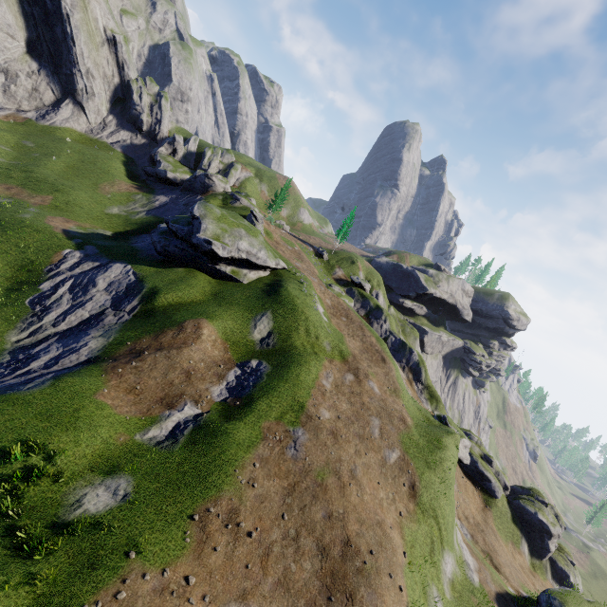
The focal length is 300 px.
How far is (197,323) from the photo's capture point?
1082 inches

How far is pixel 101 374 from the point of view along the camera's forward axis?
826 inches

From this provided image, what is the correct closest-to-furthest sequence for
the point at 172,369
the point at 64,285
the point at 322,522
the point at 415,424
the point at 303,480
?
the point at 322,522
the point at 303,480
the point at 172,369
the point at 415,424
the point at 64,285

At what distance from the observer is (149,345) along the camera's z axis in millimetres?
24812

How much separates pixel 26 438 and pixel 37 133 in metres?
63.8

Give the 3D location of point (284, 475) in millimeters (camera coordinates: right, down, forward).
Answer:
(-1154, 10218, 18016)

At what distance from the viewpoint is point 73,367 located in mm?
21703

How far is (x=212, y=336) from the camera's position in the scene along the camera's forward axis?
2767cm

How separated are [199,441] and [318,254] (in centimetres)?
4773

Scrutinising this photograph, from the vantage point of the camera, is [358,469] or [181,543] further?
[358,469]

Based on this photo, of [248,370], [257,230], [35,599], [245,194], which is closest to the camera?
[35,599]

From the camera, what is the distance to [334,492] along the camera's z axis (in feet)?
59.4

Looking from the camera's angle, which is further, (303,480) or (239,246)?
(239,246)

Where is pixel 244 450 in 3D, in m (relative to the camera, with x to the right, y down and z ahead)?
(-3.56, 8.80, 18.22)

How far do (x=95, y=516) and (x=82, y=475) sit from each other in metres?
2.43

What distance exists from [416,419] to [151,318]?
2691 cm

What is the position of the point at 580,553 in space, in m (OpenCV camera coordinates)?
(67.81, 61.09, 74.19)

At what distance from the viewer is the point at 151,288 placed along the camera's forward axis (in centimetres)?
3052

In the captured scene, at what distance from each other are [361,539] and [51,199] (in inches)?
2142

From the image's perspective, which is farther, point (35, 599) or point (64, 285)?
point (64, 285)

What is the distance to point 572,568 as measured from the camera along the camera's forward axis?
3578 centimetres

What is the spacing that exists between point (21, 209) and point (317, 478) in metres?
46.0

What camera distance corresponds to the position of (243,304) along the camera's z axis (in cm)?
3197
